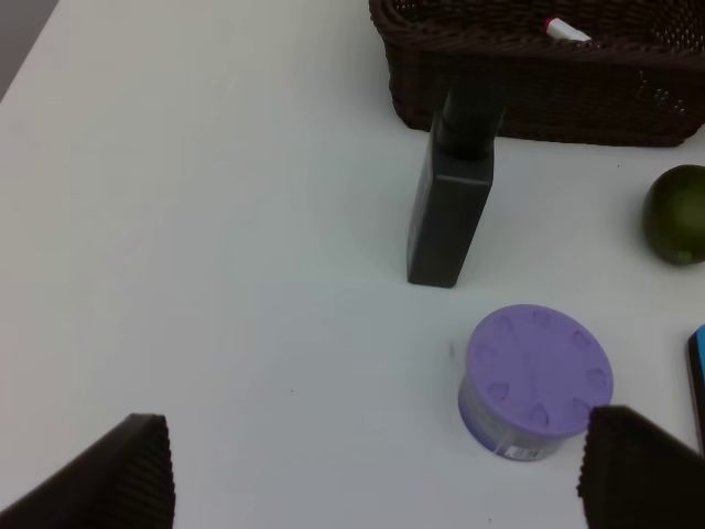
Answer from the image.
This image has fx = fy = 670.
1. Suppose someone pokes the purple-lidded tub at (x=537, y=368) so it slides left in the picture; does it go away from the centre or toward the centre of the frame?
toward the centre
2. Hooking the purple-lidded tub at (x=537, y=368) and towing it rightward across the picture would take it which way, away from the centre or toward the centre?
away from the centre
